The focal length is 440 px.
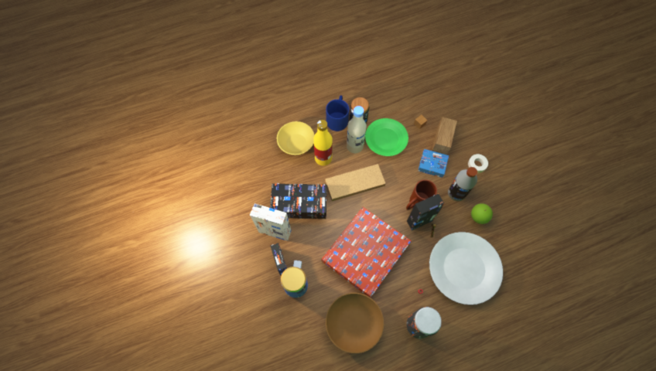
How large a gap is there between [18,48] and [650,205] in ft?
7.838

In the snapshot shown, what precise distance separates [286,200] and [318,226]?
0.451ft

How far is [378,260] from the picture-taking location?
54.23 inches

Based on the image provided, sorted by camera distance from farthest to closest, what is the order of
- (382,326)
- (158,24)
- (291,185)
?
(158,24) > (291,185) > (382,326)

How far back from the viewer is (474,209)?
1428 millimetres

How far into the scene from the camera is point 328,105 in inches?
60.93

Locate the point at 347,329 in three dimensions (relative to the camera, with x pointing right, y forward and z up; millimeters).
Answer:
(59, 1326, -432)

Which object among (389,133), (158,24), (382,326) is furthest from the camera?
(158,24)

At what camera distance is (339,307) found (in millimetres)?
1344

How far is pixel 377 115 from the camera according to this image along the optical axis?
5.311ft

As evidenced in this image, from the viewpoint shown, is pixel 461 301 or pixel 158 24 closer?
pixel 461 301

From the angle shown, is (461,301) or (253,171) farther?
(253,171)

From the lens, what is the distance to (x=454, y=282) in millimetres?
1379

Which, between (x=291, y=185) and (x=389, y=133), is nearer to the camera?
(x=291, y=185)

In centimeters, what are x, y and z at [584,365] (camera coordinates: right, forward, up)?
(74.5, 128.8, -52.5)

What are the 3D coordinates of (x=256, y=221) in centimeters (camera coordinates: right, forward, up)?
(-21.5, 133.0, -10.8)

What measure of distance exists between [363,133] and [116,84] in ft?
3.177

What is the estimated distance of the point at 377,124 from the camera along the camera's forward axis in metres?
1.589

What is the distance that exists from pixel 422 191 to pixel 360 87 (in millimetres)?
470

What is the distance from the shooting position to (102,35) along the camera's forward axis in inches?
69.70

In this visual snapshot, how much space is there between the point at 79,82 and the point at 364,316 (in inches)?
53.58

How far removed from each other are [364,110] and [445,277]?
60.4cm

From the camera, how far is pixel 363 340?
131.0 centimetres
